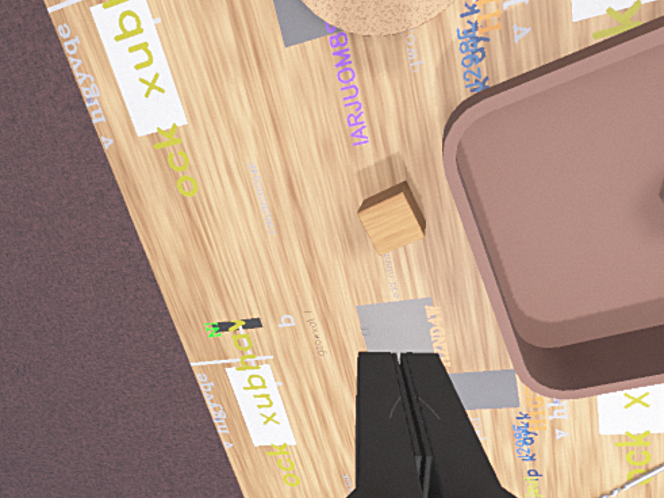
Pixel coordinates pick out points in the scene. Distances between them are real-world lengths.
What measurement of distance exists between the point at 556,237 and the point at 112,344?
1.321 m

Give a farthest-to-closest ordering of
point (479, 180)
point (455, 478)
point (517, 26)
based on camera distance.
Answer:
1. point (479, 180)
2. point (517, 26)
3. point (455, 478)

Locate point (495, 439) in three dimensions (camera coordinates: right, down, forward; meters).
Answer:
(0.100, 0.116, 0.287)

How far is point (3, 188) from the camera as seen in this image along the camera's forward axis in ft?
3.878

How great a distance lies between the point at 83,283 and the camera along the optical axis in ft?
4.079

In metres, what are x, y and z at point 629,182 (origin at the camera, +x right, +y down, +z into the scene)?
(0.136, -0.031, 0.215)

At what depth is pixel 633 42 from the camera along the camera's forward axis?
165 millimetres

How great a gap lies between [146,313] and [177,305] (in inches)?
40.28

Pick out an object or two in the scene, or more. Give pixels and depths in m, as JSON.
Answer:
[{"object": "block", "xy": [392, 218], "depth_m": 0.223}]

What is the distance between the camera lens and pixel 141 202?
0.277m

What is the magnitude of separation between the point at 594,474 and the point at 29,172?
4.233 feet

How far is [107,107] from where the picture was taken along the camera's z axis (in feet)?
0.849

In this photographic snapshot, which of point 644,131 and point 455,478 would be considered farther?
point 644,131

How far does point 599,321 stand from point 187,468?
1471 mm

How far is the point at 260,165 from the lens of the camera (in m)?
0.253

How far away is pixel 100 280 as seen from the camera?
4.026ft

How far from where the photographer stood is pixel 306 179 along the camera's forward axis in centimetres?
25.0
